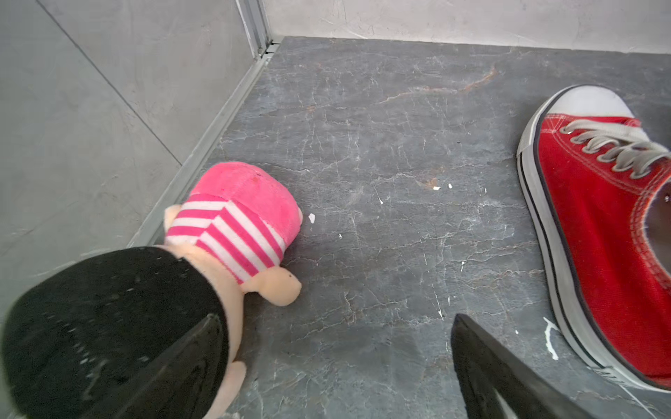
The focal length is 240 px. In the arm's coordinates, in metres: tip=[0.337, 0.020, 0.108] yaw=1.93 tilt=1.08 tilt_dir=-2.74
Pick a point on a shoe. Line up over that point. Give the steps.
Shoe: at (592, 169)
Going straight down, the gripper lands at: (345, 352)
Offset right in the picture ~ 0.197 m
Offset up in the picture ~ 0.109 m
Picture right, in the arm's axes = (cos(yaw), sin(yaw)) = (cos(1.93), sin(1.93)) = (-0.352, 0.936)
Picture up, in the arm's axes = (-sin(yaw), cos(yaw)) = (-0.936, -0.352)
Move = offset right * picture right + offset up * picture up = 0.197 * (-0.352, 0.936) + 0.109 * (-0.936, -0.352) = (-0.171, 0.146) m
Goal = tip + move = (0.337, 0.020) + (-0.171, 0.146) = (0.166, 0.166) m
Distance to move = sqrt((-0.171)**2 + 0.146**2) = 0.225 m
Lined up already (within 0.02 m)? 0.225 >= 0.02, so no
